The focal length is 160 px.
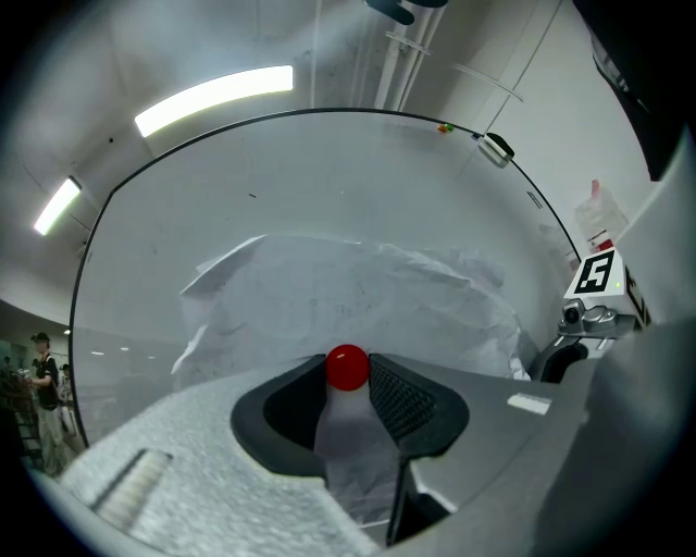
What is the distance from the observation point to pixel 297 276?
122 millimetres

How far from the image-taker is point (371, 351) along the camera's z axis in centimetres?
10.8

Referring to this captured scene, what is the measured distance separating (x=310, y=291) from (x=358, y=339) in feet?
0.162

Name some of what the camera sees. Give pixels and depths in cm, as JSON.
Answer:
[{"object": "small round red magnet", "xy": [346, 367], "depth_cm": 9.9}, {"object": "paper", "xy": [360, 295], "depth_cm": 12.2}]

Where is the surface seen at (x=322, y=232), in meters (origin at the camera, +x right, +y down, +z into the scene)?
(-0.023, -0.040, 0.143)

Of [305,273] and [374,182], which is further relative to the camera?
[374,182]

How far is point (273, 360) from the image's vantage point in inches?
3.88

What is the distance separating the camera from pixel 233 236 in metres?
0.134

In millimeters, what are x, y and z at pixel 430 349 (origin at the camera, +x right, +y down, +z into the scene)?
(61, 55, 110)

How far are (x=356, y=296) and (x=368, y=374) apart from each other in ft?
0.183

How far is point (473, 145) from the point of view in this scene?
320 mm

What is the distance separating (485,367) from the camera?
10.3cm

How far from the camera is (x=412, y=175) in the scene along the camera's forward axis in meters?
0.196

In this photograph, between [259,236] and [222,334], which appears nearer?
[222,334]

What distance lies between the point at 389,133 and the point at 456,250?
0.272 metres

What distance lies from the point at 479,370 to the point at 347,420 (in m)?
0.113

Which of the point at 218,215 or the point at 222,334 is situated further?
the point at 218,215

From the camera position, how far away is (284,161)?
0.182m
